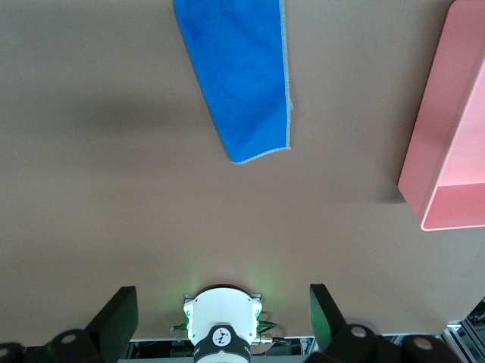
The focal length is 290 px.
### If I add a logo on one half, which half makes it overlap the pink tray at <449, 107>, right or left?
right

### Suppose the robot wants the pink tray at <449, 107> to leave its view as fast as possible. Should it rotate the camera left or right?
left

